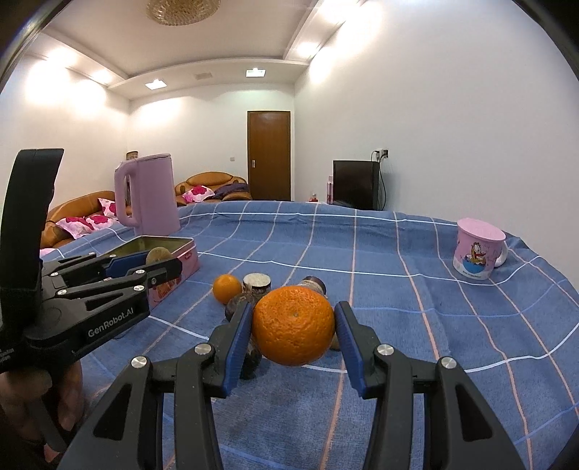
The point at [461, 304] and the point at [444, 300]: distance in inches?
1.1 in
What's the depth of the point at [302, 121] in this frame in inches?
139.9 in
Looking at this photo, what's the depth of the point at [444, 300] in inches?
9.5 in
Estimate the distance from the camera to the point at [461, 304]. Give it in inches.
9.0 in
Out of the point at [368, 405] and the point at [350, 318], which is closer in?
the point at [350, 318]
